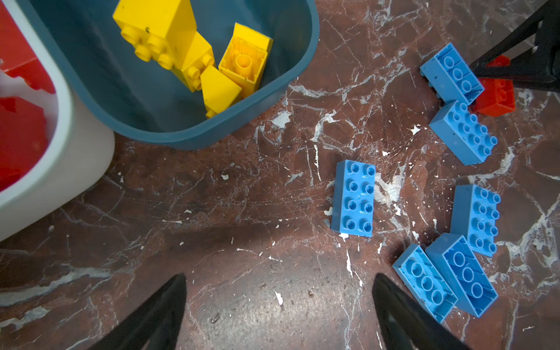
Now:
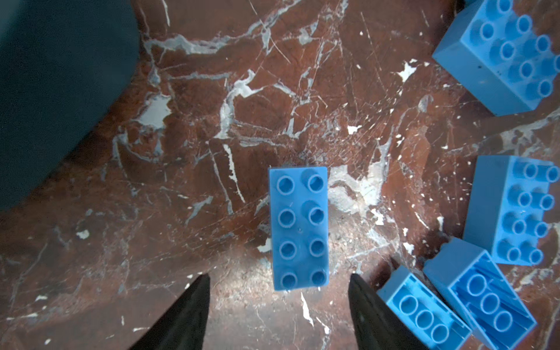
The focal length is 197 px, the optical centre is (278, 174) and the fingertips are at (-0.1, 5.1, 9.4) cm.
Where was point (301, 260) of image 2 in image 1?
[359, 214]
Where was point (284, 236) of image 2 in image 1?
[350, 198]
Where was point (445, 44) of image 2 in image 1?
[435, 120]
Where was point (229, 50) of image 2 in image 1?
[324, 98]
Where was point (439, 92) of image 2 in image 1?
[432, 144]
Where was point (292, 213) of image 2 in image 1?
[357, 184]
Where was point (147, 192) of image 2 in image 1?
[267, 161]
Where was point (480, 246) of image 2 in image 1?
[460, 234]
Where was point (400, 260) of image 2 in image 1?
[410, 242]
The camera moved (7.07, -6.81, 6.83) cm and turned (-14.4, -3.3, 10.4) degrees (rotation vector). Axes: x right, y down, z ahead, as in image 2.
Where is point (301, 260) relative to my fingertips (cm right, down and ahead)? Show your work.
In image 1: (359, 214)
Lens distortion: small
With the camera's turn undone = (359, 214) rotated by (14.4, 3.3, -10.4) degrees = (373, 148)
Disparity in y = 148 - 260 = -112 px
Pixels from centre = 148 - 174 = -26 px
Depth = (focal length * move down - pixels from centre * move ahead) / disparity = (197 * (-6.81) - (-26) * 6.83) / (-112) = (-1341.57 - (-177.58)) / (-112) = -1163.99 / (-112) = 10.4 cm
Right of the camera: about 1.2 cm
Down from the camera: about 4.3 cm
Offset = (right, down, depth) - fingertips = (1.2, 4.3, 10.4) - (-0.1, 5.1, 9.4) = (1.3, -0.8, 1.0) cm
Between the fingers? maybe
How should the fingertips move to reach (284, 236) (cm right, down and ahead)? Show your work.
In image 1: (350, 198)
Lens distortion: small
With the camera's turn undone = (350, 198) rotated by (14.4, 3.3, -10.4) degrees = (363, 133)
Disparity in y = 133 - 236 = -103 px
Pixels from centre = 133 - 174 = -41 px
Depth = (focal length * move down - pixels from centre * move ahead) / disparity = (197 * (-6.81) - (-41) * 6.83) / (-103) = (-1341.57 - (-280.03)) / (-103) = -1061.54 / (-103) = 10.3 cm
Right of the camera: about 0.3 cm
Down from the camera: about 3.0 cm
Offset = (right, down, depth) - fingertips = (0.3, 3.0, 10.3) - (-0.1, 5.1, 9.4) = (0.4, -2.1, 0.9) cm
Between the fingers? no
